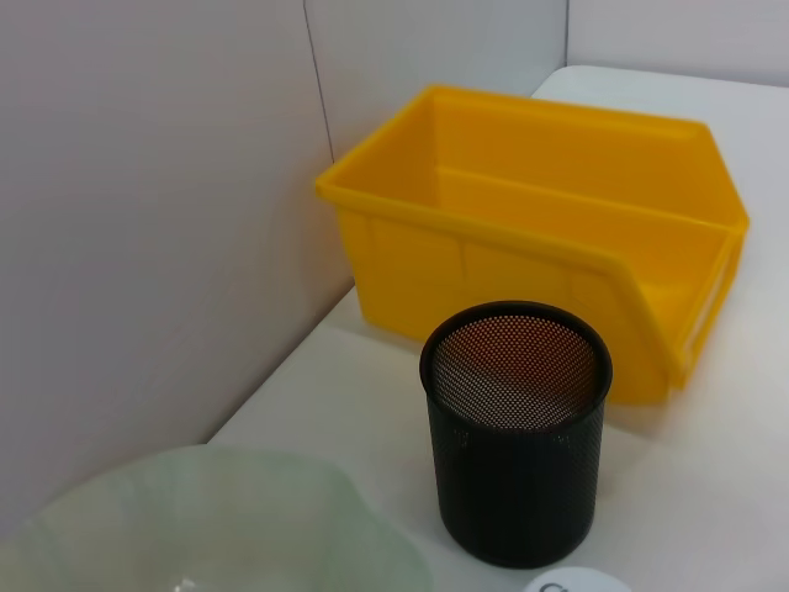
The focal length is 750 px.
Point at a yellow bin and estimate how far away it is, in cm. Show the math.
Position in the image: (600, 215)
Edge pixels: (339, 161), (730, 285)
Apparent size = sqrt((730 - 339)**2 + (285 - 161)**2) = 410 px
Physical size ~ 24.9 cm
Depth = focal length * physical size / apparent size = 750 * 24.9 / 410 = 45.5 cm
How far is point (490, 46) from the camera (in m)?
0.66
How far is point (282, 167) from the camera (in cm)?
46.2
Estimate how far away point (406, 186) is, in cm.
51.6
